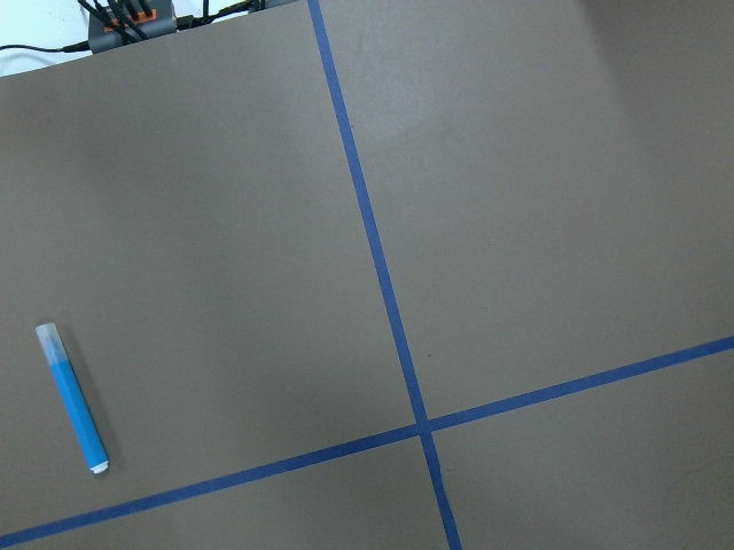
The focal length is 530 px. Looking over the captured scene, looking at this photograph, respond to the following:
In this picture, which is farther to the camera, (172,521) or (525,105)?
(525,105)

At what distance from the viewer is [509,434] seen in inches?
17.52

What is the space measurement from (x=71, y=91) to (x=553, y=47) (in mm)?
439

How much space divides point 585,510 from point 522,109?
1.142ft

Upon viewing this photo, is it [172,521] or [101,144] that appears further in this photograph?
[101,144]

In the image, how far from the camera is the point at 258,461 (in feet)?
1.458

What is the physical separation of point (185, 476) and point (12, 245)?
25.3 cm

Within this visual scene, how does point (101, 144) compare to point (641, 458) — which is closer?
point (641, 458)

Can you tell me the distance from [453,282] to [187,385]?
0.245m

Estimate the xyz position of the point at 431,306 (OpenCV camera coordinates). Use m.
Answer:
(0.056, 0.029, 0.456)

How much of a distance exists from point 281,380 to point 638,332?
1.009ft

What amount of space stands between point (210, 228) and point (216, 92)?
0.125 metres

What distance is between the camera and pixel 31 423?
44.9 centimetres

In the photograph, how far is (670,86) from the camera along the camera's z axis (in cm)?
47.2

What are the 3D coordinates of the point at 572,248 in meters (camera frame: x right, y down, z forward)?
(0.179, -0.022, 0.460)

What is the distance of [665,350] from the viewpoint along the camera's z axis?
0.451 m

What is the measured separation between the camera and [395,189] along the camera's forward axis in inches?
18.39

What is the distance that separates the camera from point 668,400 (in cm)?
44.7

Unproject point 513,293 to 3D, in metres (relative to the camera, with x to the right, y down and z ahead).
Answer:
(0.126, 0.018, 0.457)

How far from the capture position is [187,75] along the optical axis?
0.480 meters

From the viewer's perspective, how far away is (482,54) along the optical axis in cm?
47.9
